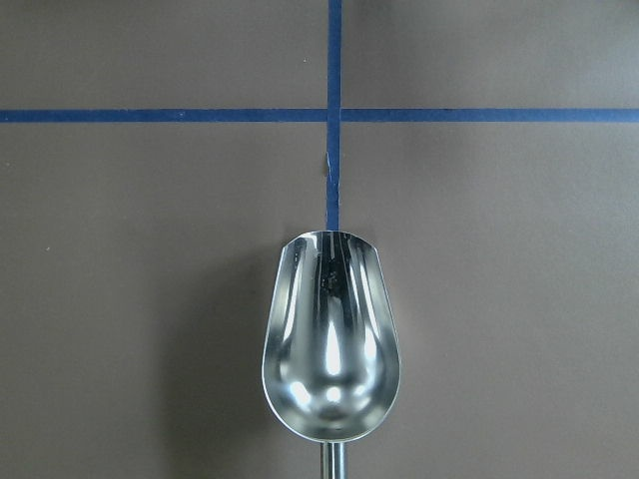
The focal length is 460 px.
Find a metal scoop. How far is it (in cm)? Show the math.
Position in the image: (331, 354)
Opposite edges: (264, 355), (398, 355)
Apparent size = 398 - 264 = 134 px
Actual size ≈ 9.5 cm
Depth = focal length * actual size / apparent size = 460 * 9.5 / 134 = 32.6 cm
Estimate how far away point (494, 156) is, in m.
0.354
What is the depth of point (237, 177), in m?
0.359
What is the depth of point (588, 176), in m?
0.352
